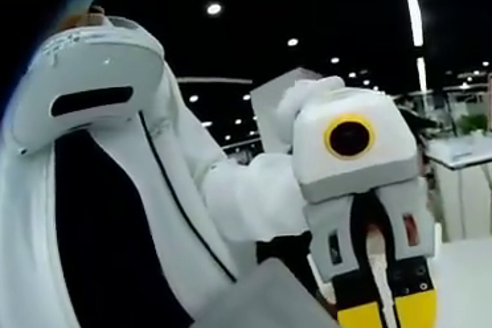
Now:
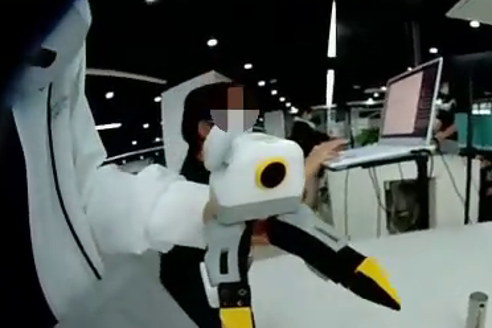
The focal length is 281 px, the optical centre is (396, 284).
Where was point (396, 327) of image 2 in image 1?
out of view
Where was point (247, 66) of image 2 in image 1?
[334, 60]
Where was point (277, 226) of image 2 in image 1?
moved
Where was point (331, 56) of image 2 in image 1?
[418, 45]
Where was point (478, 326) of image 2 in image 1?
out of view
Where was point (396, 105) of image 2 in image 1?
out of view
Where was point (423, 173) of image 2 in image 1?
out of view
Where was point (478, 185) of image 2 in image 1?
out of view
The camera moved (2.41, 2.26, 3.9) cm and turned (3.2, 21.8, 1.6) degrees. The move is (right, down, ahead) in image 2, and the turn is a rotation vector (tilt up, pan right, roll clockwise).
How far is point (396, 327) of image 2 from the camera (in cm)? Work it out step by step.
Match in image 1: out of view, so can't triangulate
Depth ≈ 33.8 cm
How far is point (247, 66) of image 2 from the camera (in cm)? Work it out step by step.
Match in image 1: (334, 60)
Lens distortion: too large to triangulate
Depth ≈ 312.6 cm
